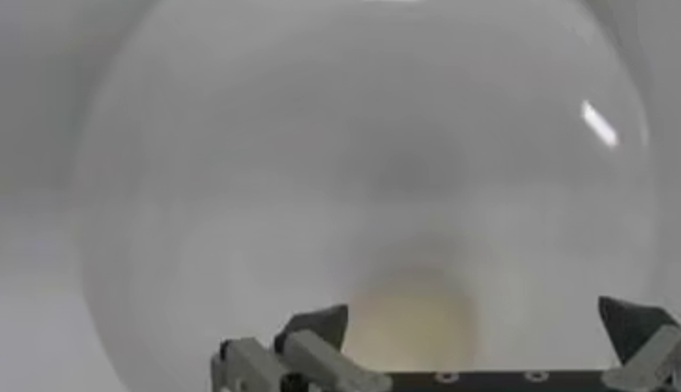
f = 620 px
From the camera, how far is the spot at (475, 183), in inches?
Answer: 14 in
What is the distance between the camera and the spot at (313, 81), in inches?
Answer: 13 in
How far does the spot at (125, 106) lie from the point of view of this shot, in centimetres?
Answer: 32 cm
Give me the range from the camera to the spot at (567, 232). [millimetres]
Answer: 360 mm
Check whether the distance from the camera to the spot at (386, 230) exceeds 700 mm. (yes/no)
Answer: no
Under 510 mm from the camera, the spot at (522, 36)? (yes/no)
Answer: yes
